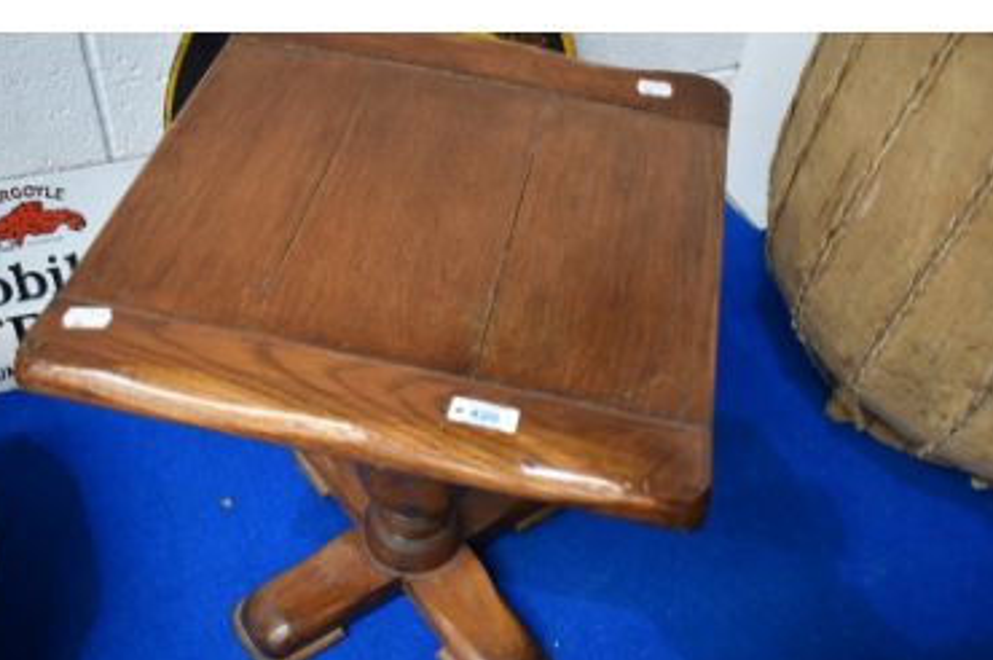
the white paper label @ <484, 414> maximum length: 43 millimeters
estimated 3D distance, the bulbous turned column @ <409, 521> to the wooden stand @ <420, 309>: 336 millimeters
the bulbous turned column @ <409, 521> width estimate: 88 millimeters
less depth (the bulbous turned column @ <409, 521> vs the wooden stand @ <420, 309>): the wooden stand
the white paper label @ <484, 414> camera depth: 781 millimeters
